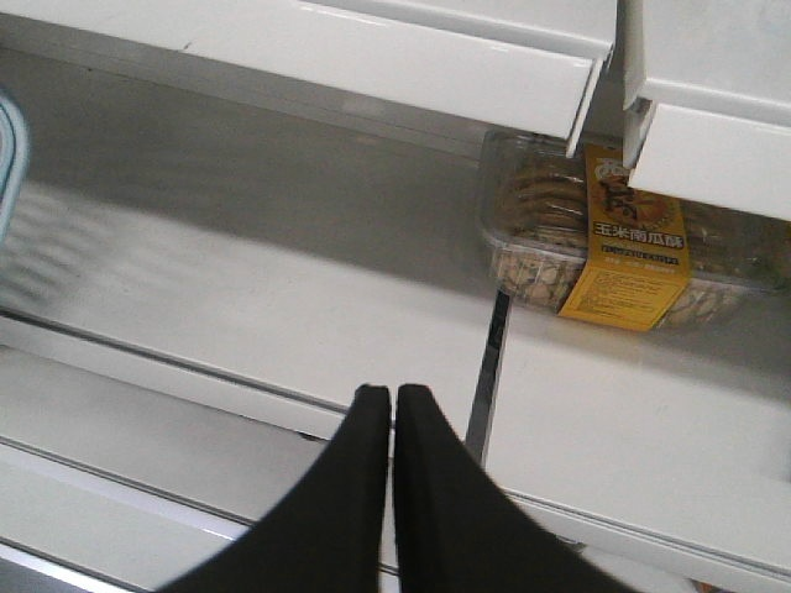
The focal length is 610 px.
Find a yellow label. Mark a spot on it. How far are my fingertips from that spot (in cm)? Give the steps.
Where the fingertips would meet: pixel (397, 430), depth ≈ 12.0 cm
Yellow label: pixel (635, 274), depth ≈ 43.3 cm
Forward = object depth − fingertip depth = 43.3 − 12.0 = 31.3 cm
Right of the fingertips ≈ 16.8 cm
Down from the fingertips ≈ -3.2 cm
Total distance = √(forward² + right² + down²) = √(31.3² + 16.8² + (-3.2)²) = 35.7 cm
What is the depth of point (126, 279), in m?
0.50
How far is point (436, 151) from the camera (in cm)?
65.5
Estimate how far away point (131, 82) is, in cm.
69.5
